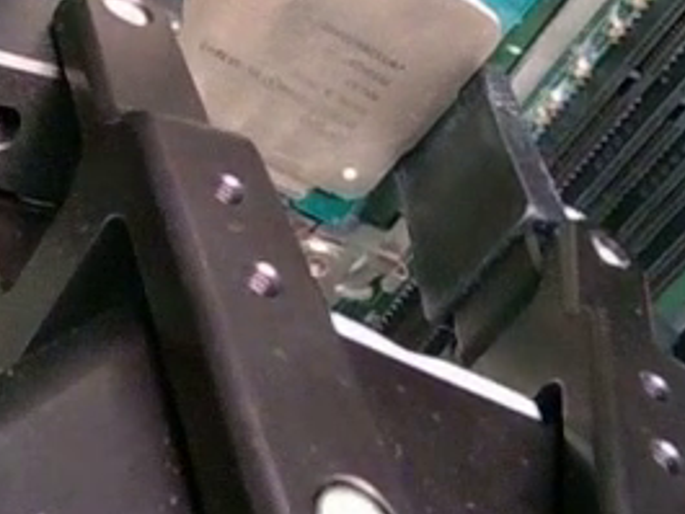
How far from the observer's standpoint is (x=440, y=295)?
133mm

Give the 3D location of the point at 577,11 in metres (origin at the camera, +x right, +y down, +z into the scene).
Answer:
(0.035, -0.036, 0.151)

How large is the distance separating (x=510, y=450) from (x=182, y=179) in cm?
3.6

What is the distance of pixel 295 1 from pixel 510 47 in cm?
3.7

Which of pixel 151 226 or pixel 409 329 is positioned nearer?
pixel 151 226

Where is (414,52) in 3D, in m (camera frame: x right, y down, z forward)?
(0.010, -0.029, 0.143)

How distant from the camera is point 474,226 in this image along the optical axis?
0.132 m

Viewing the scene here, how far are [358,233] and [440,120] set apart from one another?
31 millimetres

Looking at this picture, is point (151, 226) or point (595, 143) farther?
point (595, 143)

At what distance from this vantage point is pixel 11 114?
0.339 ft

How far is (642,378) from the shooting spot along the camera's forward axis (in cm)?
10.3

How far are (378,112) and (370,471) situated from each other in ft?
0.292

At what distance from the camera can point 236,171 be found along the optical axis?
0.281 ft

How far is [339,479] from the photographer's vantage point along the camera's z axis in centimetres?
6.6

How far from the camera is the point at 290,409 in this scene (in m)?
0.068

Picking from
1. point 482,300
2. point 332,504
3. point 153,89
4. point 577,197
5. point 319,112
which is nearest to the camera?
point 332,504

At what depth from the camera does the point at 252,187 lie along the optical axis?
8.5 cm

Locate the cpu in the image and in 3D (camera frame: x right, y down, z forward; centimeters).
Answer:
(332, 9), at (-0.1, -3.4, 13.8)
